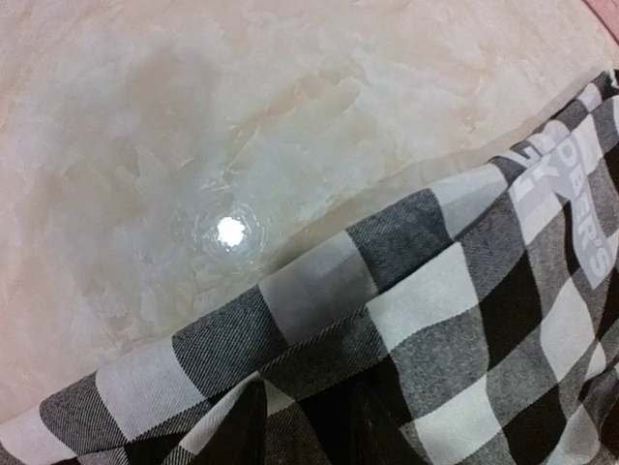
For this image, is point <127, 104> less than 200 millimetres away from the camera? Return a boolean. True
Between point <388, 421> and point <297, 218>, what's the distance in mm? 84 millimetres
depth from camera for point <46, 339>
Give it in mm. 113 millimetres
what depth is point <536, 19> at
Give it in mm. 166 millimetres
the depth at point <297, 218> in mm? 131 millimetres
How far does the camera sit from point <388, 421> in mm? 69 millimetres
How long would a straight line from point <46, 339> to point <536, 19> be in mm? 355 millimetres
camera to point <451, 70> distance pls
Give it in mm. 149 millimetres
